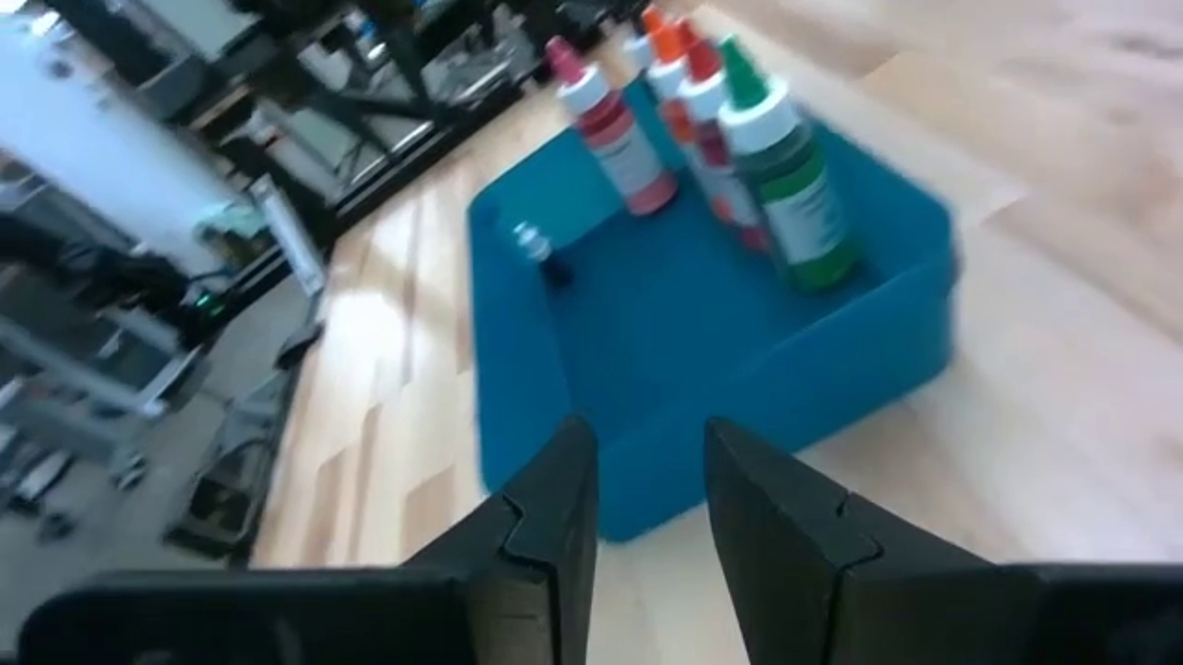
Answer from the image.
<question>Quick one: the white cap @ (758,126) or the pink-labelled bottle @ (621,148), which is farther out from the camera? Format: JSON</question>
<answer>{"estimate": "pink-labelled bottle"}</answer>
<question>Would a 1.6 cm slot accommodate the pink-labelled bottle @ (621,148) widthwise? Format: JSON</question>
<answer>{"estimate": false}</answer>
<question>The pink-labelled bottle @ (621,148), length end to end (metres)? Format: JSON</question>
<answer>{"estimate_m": 0.120}</answer>
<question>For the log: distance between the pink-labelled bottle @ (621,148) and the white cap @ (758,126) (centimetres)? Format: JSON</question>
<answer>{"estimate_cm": 15.1}</answer>
